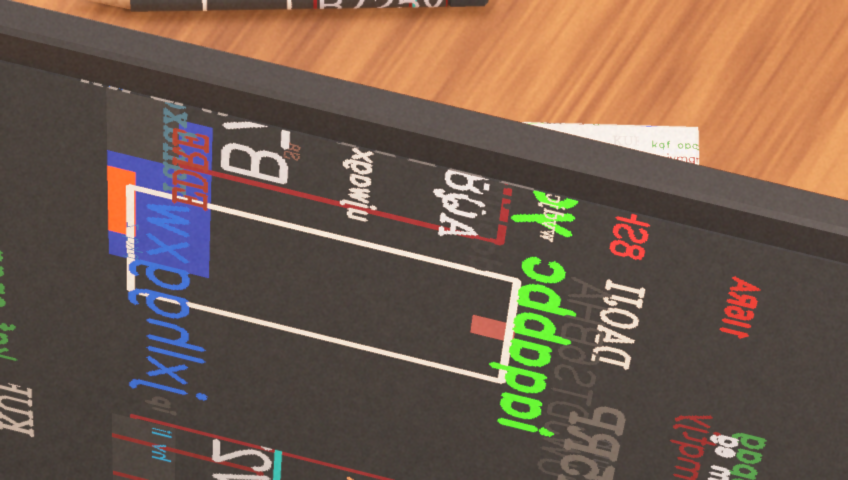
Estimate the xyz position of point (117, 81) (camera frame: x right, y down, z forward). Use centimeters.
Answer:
(-5.7, -2.9, 61.6)

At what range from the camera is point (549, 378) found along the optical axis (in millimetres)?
657

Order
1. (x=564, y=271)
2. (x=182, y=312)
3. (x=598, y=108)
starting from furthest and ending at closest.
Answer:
1. (x=598, y=108)
2. (x=182, y=312)
3. (x=564, y=271)

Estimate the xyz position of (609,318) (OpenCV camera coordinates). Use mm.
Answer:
(35, 15, 636)

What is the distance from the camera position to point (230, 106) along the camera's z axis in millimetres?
613

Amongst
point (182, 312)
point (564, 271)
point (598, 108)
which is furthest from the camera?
point (598, 108)

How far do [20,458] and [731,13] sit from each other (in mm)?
244

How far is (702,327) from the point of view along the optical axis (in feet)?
2.070

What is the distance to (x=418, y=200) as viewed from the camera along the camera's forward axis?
0.621 meters

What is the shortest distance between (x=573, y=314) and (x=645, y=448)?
0.144 feet

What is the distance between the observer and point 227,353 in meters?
0.678

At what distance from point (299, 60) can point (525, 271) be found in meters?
0.242

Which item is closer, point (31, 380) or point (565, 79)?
point (31, 380)

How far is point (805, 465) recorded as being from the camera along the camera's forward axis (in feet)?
2.162

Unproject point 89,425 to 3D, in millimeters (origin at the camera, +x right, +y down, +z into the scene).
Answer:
(-72, 40, 714)

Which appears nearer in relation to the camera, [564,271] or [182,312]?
[564,271]

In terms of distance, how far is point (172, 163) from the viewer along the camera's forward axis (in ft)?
2.070

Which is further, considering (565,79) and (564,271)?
(565,79)

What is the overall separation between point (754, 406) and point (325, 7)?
252 millimetres

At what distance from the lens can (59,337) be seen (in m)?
0.689

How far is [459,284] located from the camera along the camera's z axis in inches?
25.17

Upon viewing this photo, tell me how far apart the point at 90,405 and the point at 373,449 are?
6.2cm
